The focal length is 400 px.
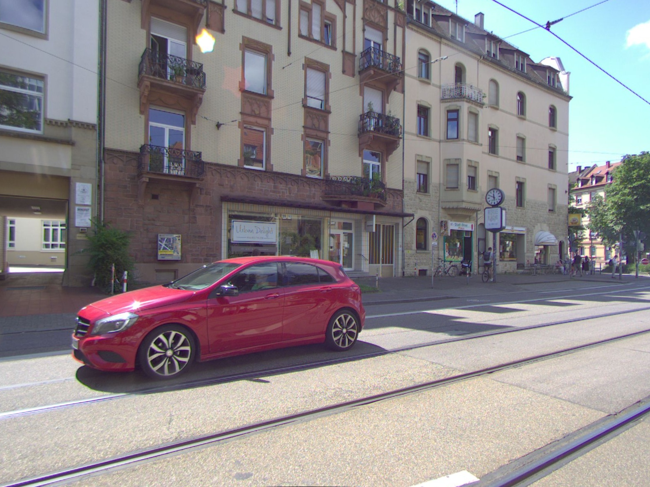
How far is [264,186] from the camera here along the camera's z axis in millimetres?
19010

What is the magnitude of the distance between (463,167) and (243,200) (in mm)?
15395

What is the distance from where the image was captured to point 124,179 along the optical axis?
15423 millimetres

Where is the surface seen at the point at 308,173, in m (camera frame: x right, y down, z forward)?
(-0.86, -3.51, 20.86)

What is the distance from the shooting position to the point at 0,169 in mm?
13652

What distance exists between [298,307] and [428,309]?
246 inches

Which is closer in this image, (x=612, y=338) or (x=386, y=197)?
(x=612, y=338)

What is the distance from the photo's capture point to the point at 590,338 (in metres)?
7.39

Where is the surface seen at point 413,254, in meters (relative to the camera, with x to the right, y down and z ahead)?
(5.47, 0.66, 25.13)

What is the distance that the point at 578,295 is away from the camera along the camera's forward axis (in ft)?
51.7

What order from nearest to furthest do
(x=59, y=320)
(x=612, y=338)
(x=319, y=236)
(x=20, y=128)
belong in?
(x=612, y=338) < (x=59, y=320) < (x=20, y=128) < (x=319, y=236)

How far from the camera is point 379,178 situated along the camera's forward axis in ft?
77.8

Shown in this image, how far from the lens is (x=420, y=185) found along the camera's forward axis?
26332 millimetres

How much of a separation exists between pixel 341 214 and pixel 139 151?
34.3 ft

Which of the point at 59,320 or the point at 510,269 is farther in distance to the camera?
the point at 510,269

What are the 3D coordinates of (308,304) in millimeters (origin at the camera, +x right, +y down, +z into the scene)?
(-246, 852, 5825)

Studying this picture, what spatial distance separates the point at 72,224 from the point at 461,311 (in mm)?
13464

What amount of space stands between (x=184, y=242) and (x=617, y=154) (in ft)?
173

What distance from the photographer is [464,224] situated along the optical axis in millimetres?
27990

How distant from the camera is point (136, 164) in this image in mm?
15583

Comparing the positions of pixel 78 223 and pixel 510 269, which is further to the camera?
pixel 510 269

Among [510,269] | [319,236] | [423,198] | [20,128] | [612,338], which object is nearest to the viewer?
[612,338]

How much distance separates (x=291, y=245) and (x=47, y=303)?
14287 millimetres
